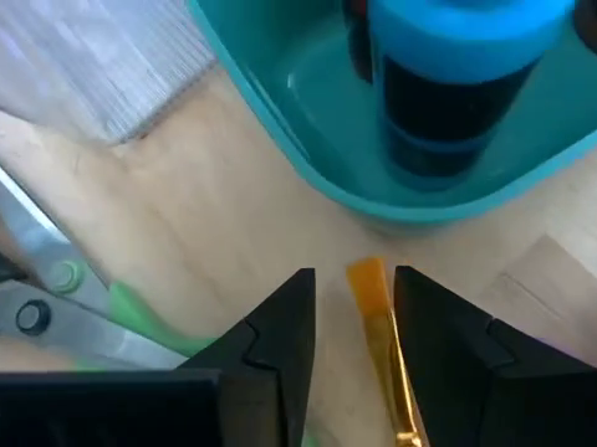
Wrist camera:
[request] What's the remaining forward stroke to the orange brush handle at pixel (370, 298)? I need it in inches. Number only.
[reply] 0.5
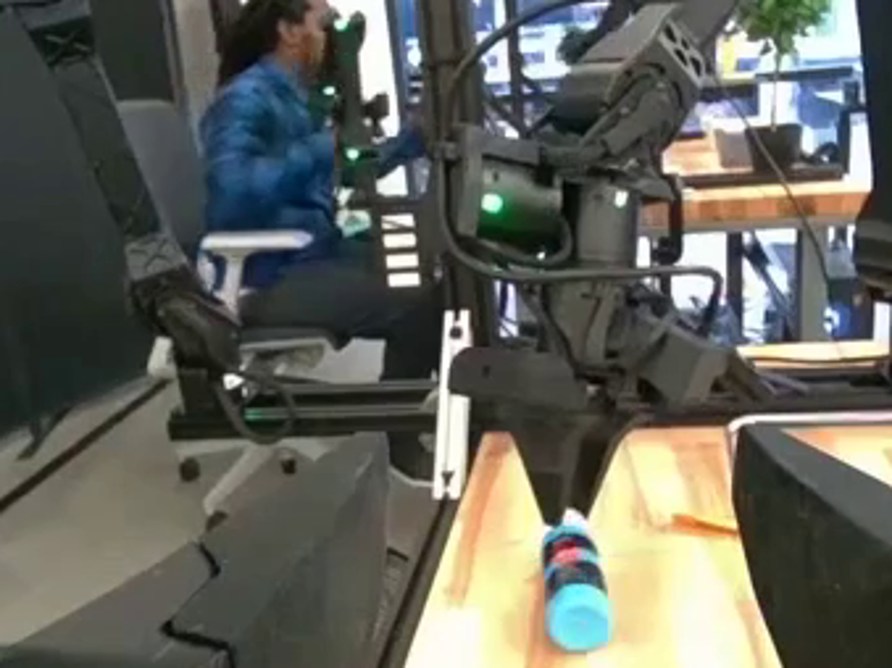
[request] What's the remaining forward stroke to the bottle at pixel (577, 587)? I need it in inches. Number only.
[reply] 10.9
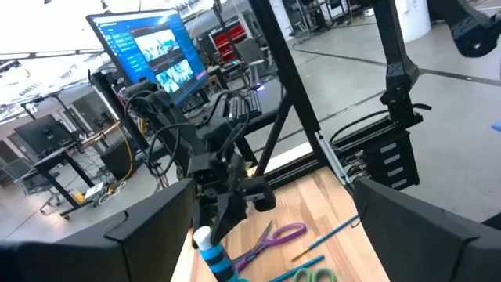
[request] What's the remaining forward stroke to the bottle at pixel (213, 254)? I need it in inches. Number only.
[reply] 7.7
